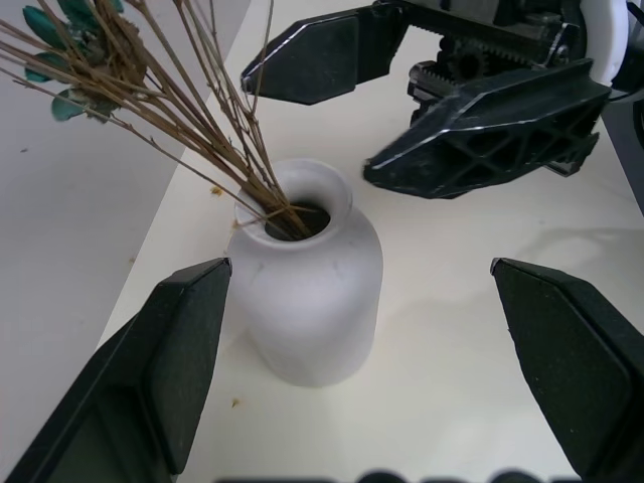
viewer distance to the spot at 168,346 - 6.5 cm.
distance from camera to the spot at 138,371 - 5.9 cm.
the spot at 173,319 compared to the spot at 470,153, nearer - The spot at 173,319.
range to the spot at 438,366 - 24.4 cm.
